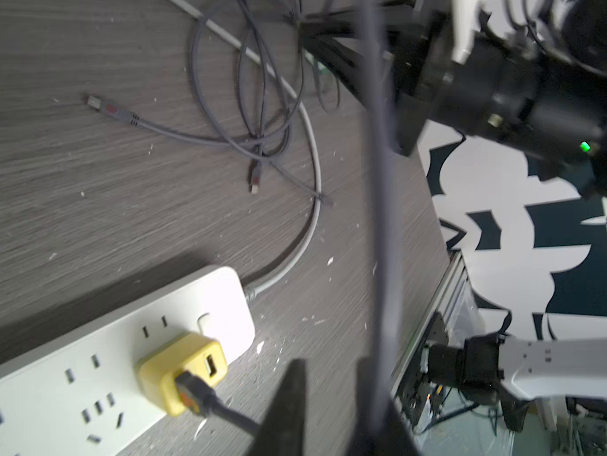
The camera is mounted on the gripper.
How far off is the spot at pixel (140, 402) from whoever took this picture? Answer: Close to 0.207 m.
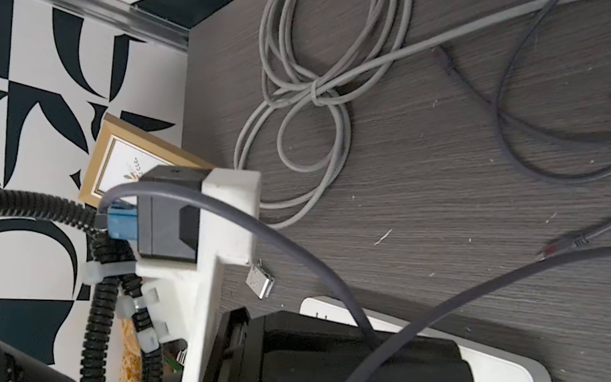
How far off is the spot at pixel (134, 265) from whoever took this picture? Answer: Close to 0.161 m.
